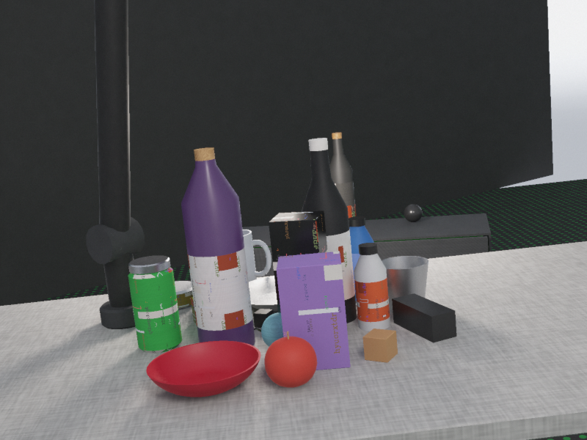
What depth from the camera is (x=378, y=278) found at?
119.9 cm

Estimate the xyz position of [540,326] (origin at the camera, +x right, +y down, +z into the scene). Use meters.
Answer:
(0.371, 0.161, 1.162)

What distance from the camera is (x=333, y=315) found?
1.065 metres

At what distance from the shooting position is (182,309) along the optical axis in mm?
1426

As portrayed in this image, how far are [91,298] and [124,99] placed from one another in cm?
47.8

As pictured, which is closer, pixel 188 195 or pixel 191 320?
pixel 188 195

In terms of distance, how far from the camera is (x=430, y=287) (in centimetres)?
141.3

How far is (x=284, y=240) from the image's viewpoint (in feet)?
3.850

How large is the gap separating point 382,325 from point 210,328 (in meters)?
0.269

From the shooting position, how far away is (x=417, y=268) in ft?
4.113

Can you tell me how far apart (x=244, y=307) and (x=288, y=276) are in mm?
153

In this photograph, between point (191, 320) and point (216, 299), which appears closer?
point (216, 299)

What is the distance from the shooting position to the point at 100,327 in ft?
4.496

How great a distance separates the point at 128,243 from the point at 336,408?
1.791ft

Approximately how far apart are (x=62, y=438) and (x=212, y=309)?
0.985 ft

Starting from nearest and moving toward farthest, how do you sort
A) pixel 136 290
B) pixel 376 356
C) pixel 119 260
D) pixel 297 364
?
pixel 297 364 → pixel 376 356 → pixel 136 290 → pixel 119 260

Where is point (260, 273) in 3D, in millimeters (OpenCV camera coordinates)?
(-64, 104, 1514)

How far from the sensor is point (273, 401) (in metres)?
0.995

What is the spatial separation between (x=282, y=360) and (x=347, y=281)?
283 millimetres

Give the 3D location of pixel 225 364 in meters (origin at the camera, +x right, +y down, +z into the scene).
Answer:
(-0.098, 0.207, 1.111)

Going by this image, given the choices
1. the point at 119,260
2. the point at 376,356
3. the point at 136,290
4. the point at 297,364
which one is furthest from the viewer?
the point at 119,260

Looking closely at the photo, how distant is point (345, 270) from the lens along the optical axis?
1.248m
